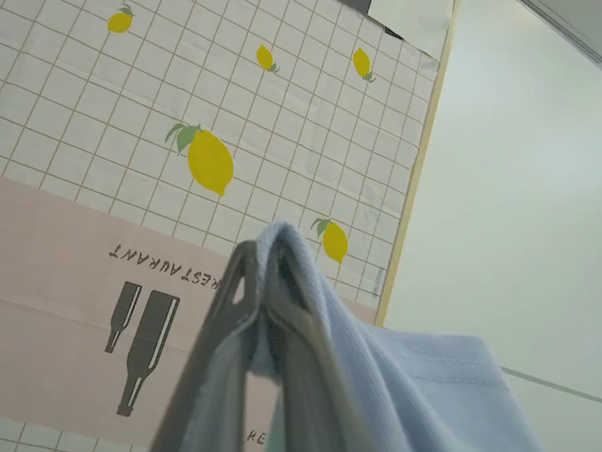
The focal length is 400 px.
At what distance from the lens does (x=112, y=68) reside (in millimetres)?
566

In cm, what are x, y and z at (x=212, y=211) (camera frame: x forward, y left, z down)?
(61.9, 14.4, -2.4)

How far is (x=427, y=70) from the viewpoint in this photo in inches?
33.44

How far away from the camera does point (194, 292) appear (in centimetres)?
59.4

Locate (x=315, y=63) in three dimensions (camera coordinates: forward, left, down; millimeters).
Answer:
(731, -25, -303)

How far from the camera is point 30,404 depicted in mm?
482

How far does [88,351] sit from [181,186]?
0.282 m

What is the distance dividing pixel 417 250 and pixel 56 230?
2.398 ft

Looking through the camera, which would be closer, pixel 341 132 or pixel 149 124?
pixel 149 124

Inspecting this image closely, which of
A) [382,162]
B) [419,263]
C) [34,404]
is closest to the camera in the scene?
[34,404]

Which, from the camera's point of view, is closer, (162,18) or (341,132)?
(162,18)

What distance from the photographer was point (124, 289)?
54.8cm

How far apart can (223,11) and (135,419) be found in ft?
2.213

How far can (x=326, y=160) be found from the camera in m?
0.723

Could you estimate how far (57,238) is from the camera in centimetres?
51.3

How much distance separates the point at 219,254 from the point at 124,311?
16.8 centimetres

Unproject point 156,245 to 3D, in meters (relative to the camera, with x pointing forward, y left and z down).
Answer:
(0.574, 0.222, 0.029)

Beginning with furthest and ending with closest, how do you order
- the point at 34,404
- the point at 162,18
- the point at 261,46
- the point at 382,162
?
the point at 382,162, the point at 261,46, the point at 162,18, the point at 34,404

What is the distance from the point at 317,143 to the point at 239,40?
0.738 feet

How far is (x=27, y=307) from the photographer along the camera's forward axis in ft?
1.610

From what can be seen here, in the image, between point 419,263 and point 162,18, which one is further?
point 419,263

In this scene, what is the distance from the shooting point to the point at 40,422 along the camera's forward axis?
48.5 cm

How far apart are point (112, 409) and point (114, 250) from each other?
0.756ft
